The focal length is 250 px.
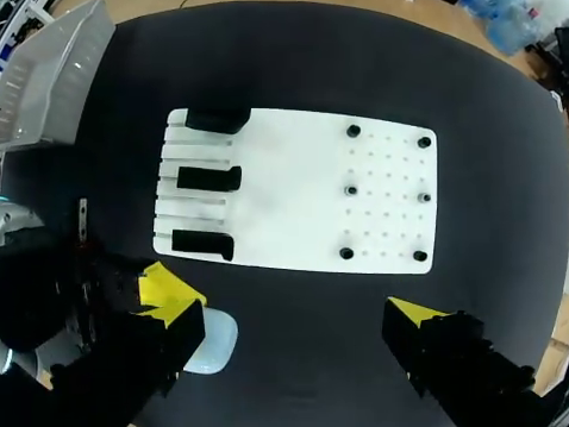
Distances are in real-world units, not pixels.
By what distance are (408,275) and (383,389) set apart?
0.154 metres

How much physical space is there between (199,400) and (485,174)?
0.463 metres

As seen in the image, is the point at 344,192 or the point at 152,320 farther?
the point at 344,192

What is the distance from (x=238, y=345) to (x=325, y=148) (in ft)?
0.746

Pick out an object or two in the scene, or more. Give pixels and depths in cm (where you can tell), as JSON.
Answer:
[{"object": "case", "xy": [212, 341]}, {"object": "board", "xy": [293, 193], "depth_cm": 23.9}]

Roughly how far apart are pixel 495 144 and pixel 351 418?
0.408 metres

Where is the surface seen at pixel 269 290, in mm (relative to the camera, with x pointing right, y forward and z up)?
(-16, 244, -77)

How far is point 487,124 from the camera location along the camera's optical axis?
0.235 meters

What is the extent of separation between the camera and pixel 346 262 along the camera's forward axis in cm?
23.6

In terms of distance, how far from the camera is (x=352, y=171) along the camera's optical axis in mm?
237

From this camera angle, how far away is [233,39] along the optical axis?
0.824 ft

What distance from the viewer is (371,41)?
9.57 inches

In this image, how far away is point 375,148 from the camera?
236 millimetres

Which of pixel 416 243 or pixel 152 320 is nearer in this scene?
pixel 152 320

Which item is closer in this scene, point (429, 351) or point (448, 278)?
point (429, 351)

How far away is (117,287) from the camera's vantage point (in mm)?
125

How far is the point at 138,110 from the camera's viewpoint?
255 mm

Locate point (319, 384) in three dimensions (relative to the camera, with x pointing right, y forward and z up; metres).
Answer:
(0.037, 0.241, -0.199)
